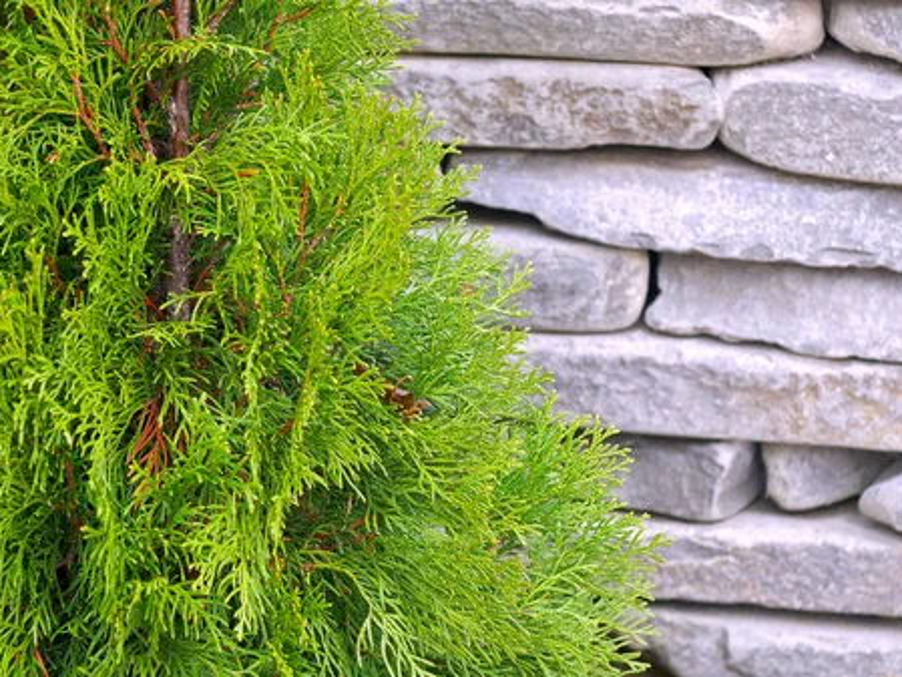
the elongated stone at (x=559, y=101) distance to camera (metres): 1.544
